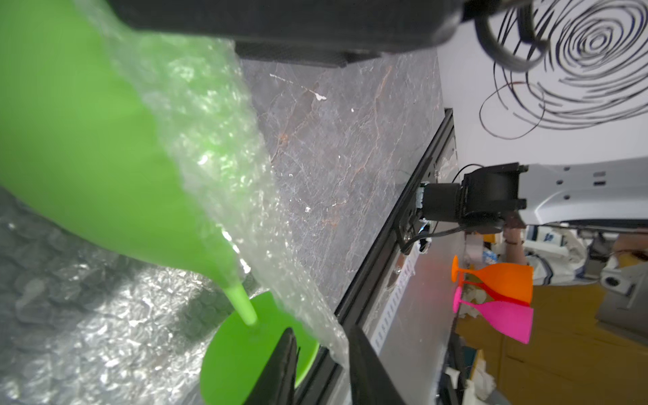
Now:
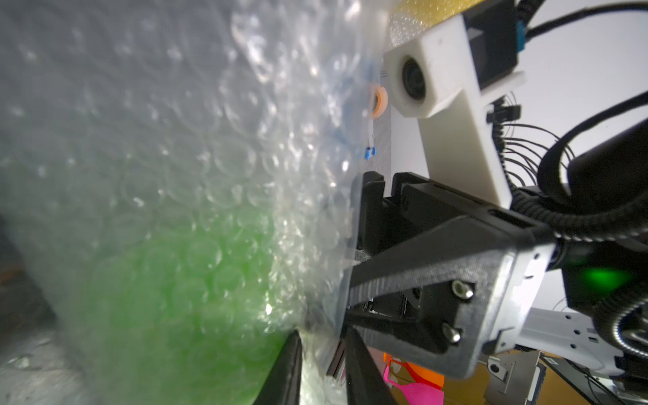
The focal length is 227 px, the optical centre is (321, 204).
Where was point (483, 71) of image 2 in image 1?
moved
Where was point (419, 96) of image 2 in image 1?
moved
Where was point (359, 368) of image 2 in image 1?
on the gripper
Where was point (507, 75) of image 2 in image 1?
moved
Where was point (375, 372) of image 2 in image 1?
on the gripper
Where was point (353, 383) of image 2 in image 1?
on the gripper
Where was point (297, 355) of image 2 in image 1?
on the gripper
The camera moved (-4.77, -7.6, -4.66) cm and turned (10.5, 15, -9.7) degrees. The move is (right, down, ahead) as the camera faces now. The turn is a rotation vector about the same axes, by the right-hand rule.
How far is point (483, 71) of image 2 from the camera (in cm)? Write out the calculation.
Match in image 1: it moved, so can't triangulate
Depth by eye ≈ 9.4 cm
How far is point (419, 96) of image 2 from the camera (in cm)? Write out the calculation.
Match in image 1: it moved, so can't triangulate
Depth by eye ≈ 9.7 cm
